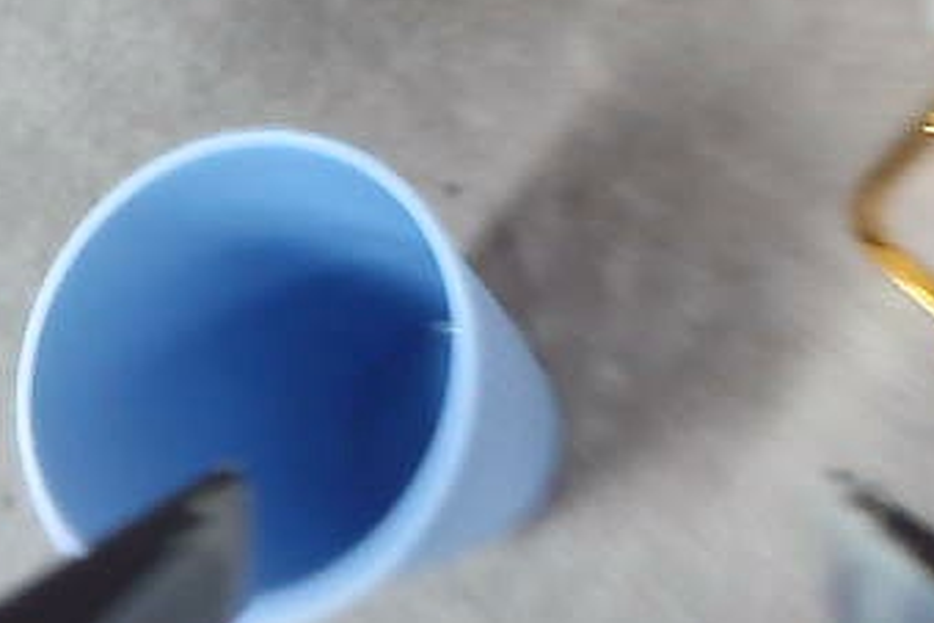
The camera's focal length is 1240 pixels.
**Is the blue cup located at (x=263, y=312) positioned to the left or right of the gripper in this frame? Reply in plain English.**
Confirmed: left.

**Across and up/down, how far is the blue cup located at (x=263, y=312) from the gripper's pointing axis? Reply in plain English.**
It's 6.2 centimeters left and 3.5 centimeters down in the gripper's frame.

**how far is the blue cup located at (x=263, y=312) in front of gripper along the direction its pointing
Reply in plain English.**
14.0 centimeters.

